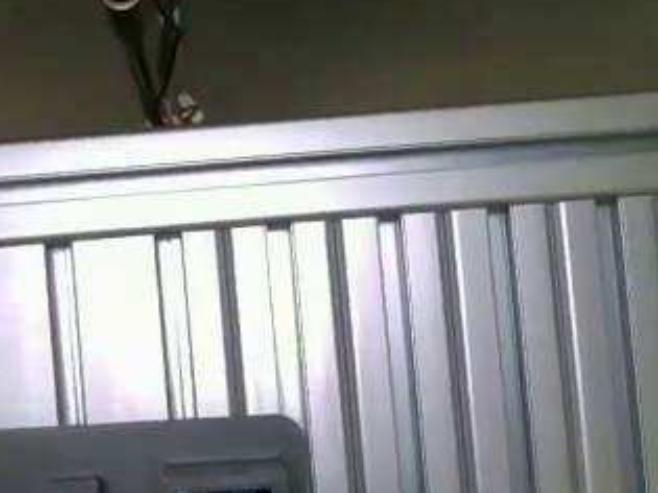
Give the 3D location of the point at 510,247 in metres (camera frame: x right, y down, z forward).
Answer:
(0.065, 0.001, 0.312)

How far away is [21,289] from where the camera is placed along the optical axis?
28.2cm

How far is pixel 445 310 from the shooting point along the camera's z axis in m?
0.303

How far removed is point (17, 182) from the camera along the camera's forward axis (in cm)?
28.9

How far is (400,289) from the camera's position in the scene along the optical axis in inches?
11.89

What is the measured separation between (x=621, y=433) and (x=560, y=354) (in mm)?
37

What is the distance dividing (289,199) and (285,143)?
21 mm

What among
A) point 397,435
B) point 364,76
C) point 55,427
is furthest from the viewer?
point 364,76

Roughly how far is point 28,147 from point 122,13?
0.745 feet

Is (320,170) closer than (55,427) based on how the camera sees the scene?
No

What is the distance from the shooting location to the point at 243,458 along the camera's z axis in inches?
10.77

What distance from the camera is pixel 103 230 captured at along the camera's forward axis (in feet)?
0.950

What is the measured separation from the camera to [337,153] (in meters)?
0.306

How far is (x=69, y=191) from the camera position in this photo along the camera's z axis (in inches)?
11.47

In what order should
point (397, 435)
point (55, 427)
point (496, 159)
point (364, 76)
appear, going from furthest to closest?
1. point (364, 76)
2. point (496, 159)
3. point (397, 435)
4. point (55, 427)

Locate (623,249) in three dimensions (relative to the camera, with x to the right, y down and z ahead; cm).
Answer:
(10.6, 0.2, 31.6)

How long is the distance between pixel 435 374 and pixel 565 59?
0.998 metres

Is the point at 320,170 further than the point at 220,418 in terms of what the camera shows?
Yes

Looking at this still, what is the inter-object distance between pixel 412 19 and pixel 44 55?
1.657ft

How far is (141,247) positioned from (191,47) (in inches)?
35.07

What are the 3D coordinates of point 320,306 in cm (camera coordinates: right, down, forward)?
(-0.3, 2.2, 29.7)

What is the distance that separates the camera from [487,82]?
1183 mm

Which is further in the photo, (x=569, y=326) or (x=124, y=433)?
(x=569, y=326)
